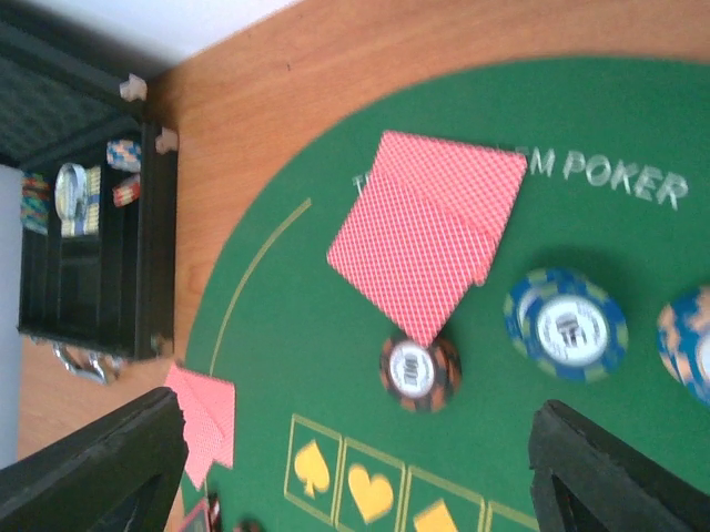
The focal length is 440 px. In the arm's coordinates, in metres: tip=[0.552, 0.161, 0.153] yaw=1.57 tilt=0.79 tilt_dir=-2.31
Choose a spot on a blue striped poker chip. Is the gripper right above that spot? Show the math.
Blue striped poker chip: pixel (572, 329)
Spot straight below the gripper: (524, 354)
Gap right in the image: about 0.020 m
Gap up in the image: about 0.012 m
Image right, in the arm's axes = (cos(yaw), sin(yaw)) = (cos(1.57), sin(1.57)) = (0.001, 1.000)
Image up, in the arm's axes = (-sin(yaw), cos(yaw)) = (-1.000, 0.001)
Move = gap right * image right + gap up * image up = 0.020 * (0.001, 1.000) + 0.012 * (-1.000, 0.001) = (-0.012, 0.020) m
Target = tip + move = (0.552, 0.161) + (-0.012, 0.020) = (0.540, 0.181) m
Distance to move = sqrt((-0.012)^2 + 0.020^2) = 0.023 m
Lined up (within 0.02 m)? 0.023 >= 0.02, so no
